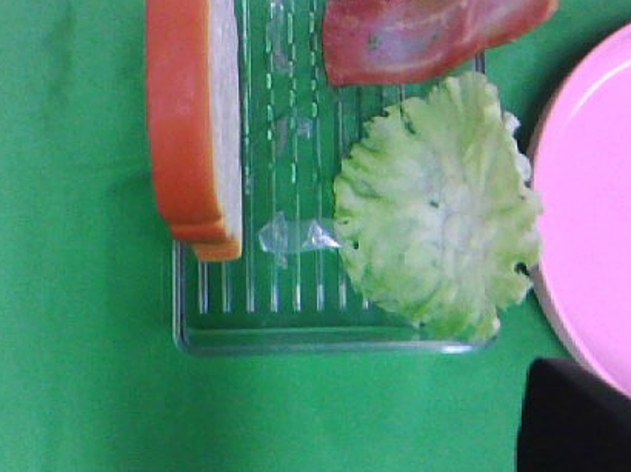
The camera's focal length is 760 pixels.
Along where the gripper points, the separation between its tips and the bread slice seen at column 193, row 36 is 5 inches.
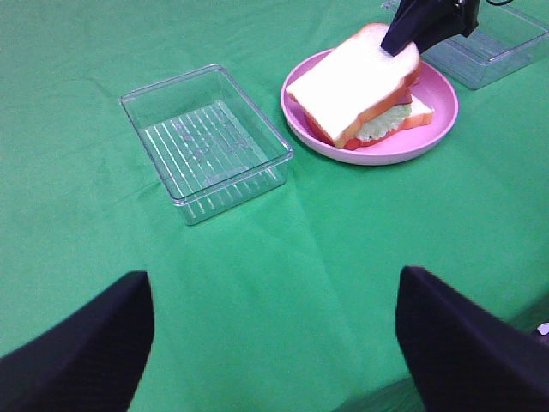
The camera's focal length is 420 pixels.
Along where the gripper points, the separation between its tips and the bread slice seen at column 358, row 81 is 15 inches.
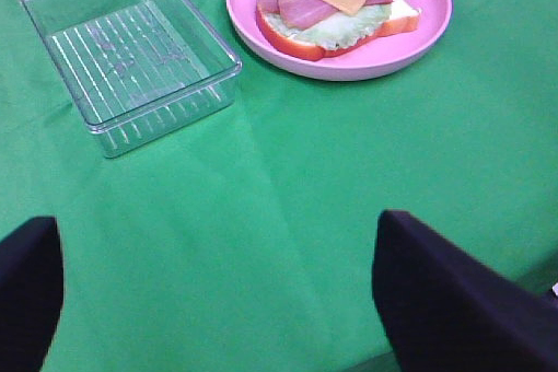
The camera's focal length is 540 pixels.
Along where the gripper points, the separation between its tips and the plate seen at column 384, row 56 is 15 inches.
